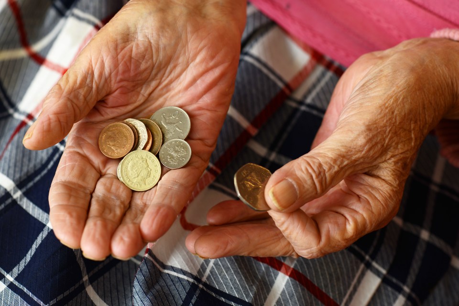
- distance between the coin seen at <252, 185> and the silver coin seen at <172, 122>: 72 mm
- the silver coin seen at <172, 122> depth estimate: 349 mm
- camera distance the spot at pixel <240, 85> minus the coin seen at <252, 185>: 110 mm
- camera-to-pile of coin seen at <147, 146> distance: 344 mm
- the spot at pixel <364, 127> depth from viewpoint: 311 mm
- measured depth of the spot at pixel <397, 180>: 327 mm
